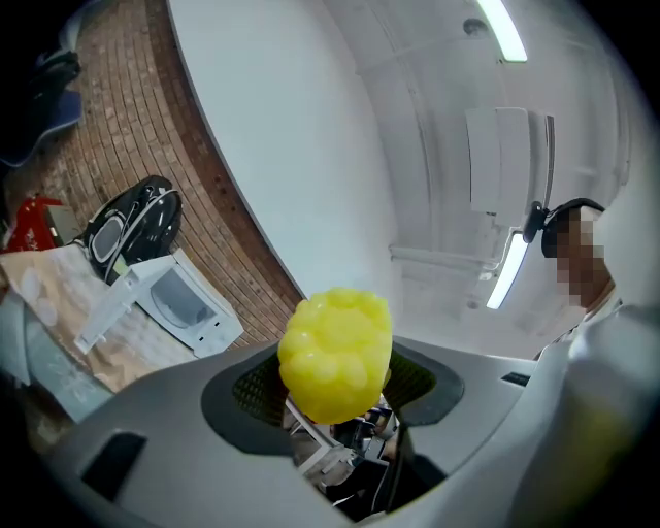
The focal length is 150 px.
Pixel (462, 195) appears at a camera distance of 1.40 m.
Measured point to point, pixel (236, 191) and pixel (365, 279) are 1.47 m apart.
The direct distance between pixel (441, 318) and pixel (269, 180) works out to 3.61 m.
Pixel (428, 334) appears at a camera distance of 3.01 m.
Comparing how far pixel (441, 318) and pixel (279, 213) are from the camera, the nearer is pixel (279, 213).
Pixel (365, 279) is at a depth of 1.74 m.
